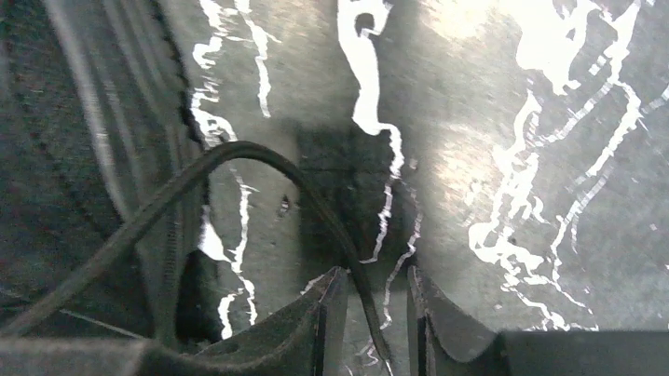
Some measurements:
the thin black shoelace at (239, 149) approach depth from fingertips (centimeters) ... 1.9
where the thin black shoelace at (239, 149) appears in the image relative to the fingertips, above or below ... above
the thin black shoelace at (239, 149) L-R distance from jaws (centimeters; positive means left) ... 4.1
